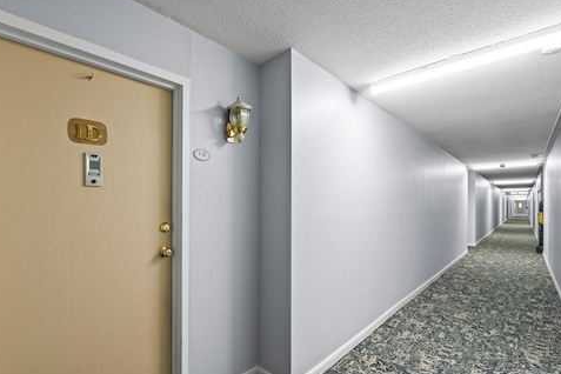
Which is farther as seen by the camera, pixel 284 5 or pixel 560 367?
pixel 560 367

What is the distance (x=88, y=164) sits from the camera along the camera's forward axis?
1.34 metres

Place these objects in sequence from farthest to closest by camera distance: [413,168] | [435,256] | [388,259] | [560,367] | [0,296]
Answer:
[435,256], [413,168], [388,259], [560,367], [0,296]

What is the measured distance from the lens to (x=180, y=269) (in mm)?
1644

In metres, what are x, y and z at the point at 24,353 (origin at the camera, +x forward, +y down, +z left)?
(1.11, 0.75, 1.16)

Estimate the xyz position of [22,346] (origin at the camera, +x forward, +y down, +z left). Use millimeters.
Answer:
(1110, 720, 1164)

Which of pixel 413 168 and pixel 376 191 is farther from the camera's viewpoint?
pixel 413 168

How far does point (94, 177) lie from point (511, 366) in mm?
3347

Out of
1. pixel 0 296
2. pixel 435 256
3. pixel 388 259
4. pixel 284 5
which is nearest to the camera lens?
pixel 0 296

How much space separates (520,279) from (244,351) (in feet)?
17.4

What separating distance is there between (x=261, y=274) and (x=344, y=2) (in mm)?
1796

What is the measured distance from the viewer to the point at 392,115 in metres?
3.66

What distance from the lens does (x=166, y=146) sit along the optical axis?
1.69m

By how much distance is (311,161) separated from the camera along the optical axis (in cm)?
219

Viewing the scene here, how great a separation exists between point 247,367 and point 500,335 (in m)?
2.58

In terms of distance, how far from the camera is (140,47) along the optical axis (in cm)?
152

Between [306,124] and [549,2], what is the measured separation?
4.49 ft

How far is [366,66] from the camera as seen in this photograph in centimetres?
239

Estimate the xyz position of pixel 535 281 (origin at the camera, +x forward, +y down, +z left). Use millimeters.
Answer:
(5092, 1553, -4046)

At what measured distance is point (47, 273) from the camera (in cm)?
119

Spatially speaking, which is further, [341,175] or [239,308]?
[341,175]

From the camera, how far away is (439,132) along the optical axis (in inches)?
179

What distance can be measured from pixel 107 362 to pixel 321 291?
1.53 m
